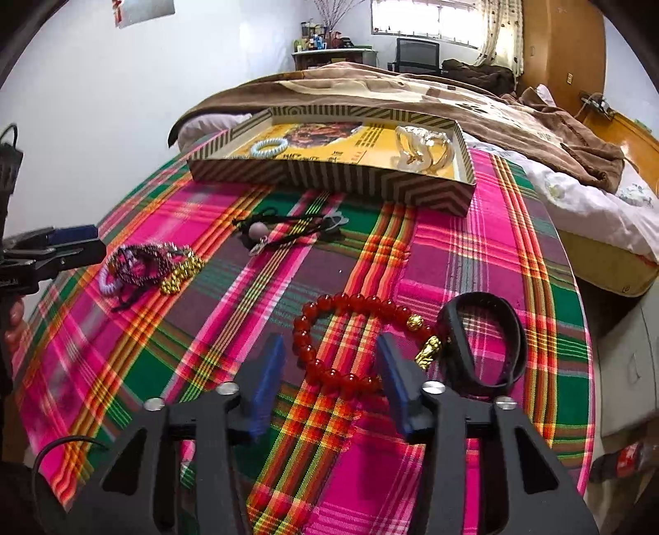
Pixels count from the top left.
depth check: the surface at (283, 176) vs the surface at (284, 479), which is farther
the surface at (283, 176)

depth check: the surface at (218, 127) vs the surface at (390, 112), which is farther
the surface at (218, 127)

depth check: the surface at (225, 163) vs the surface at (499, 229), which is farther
the surface at (225, 163)

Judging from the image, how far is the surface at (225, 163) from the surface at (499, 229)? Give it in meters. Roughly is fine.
about 0.29 meters

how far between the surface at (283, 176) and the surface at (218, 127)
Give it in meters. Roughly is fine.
about 0.58 meters

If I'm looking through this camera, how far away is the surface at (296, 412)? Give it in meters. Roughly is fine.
about 0.11 meters

